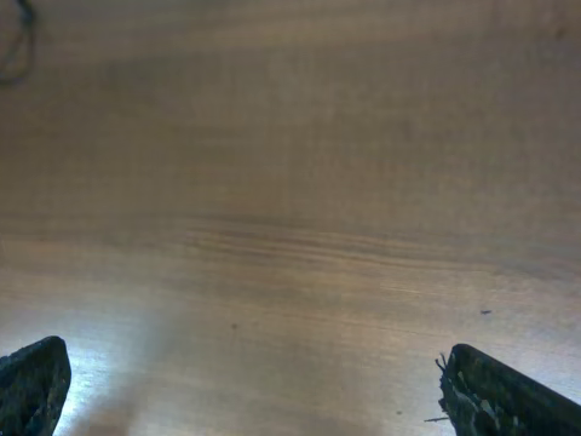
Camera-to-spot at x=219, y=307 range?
Looks like 19.4 inches.
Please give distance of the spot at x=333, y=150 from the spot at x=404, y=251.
I get 5.6 inches.
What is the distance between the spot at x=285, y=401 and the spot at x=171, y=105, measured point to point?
It comes to 16.2 inches.
